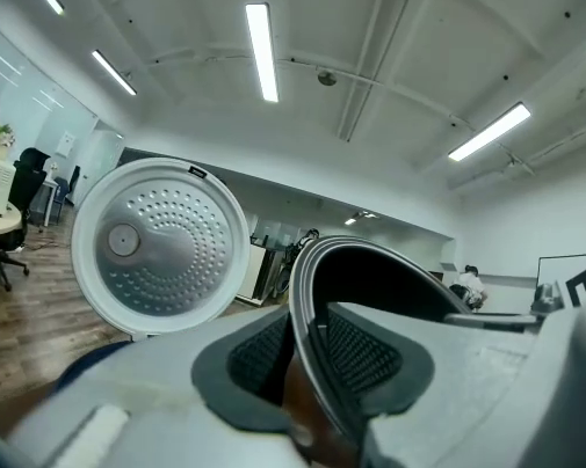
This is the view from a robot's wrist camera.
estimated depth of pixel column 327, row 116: 105.3 in
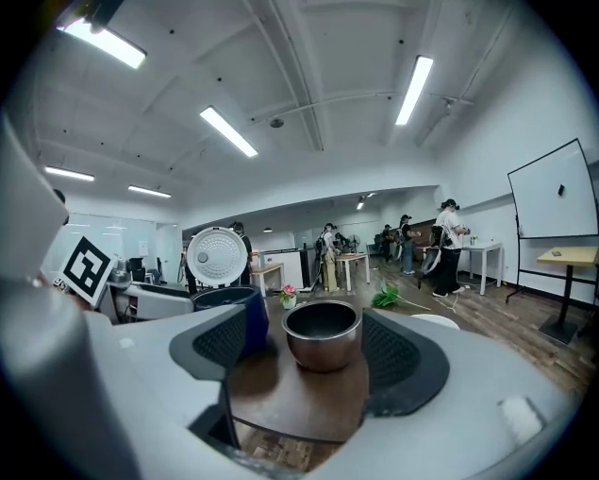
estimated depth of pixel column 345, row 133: 102.6 in
